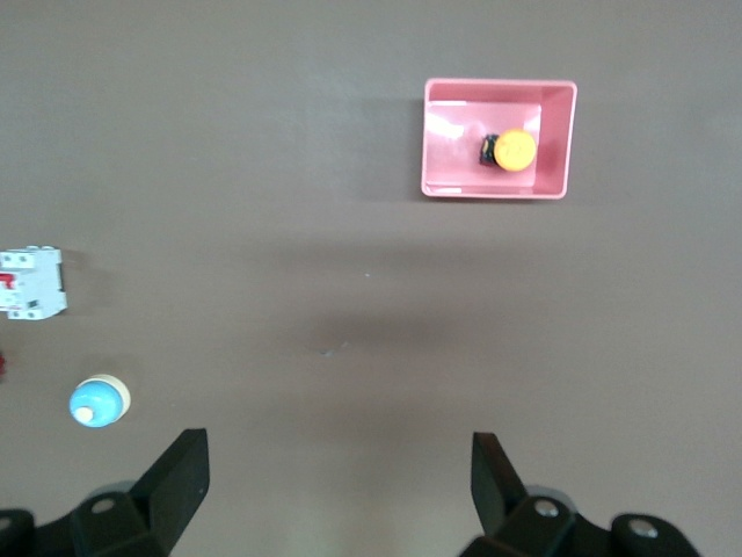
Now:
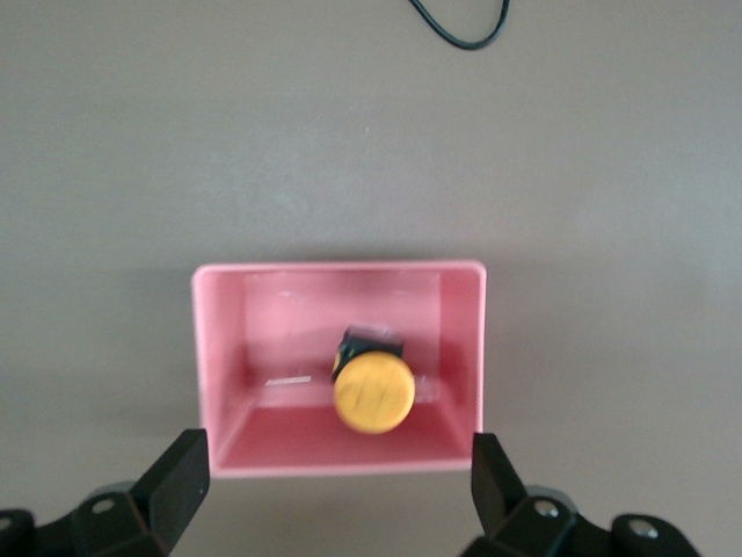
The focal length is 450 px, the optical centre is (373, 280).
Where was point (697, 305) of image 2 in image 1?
[701, 133]
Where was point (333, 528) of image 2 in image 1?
[465, 263]
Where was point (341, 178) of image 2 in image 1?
[488, 44]
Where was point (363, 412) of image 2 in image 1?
[510, 158]
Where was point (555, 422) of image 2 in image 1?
[604, 204]
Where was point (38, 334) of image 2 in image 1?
[308, 135]
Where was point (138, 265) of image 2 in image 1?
[366, 95]
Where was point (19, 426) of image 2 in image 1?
[294, 190]
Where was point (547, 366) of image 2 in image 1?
[602, 168]
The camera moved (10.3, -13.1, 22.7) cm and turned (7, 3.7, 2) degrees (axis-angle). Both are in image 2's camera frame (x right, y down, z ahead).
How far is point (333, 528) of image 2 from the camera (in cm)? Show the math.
Match in image 1: (465, 263)
Lens distortion: small
With the camera's turn undone = (465, 263) rotated by (-7, -3.7, -2) degrees = (436, 315)
Shift in y = 315 - 528 = -213 px
Pixels from centre = 315 - 280 = 35 px
Depth = (focal length * move down - pixels from centre * move ahead) / shift = (450 * (-13.1) - 35 * 22.7) / (-213) = (-5895 - 794.5) / (-213) = -6689.5 / (-213) = 31.4 cm
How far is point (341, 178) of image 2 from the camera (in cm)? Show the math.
Match in image 1: (488, 44)
Lens distortion: small
With the camera's turn undone = (488, 44) rotated by (-7, -3.7, -2) degrees = (445, 110)
Shift in x = 445 - 341 = 104 px
Pixels from centre = 445 - 373 = 72 px
Depth = (focal length * move right - pixels from centre * move ahead) / shift = (450 * 10.3 - 72 * 22.7) / 104 = (4635 - 1634.4) / 104 = 3000.6 / 104 = 28.9 cm
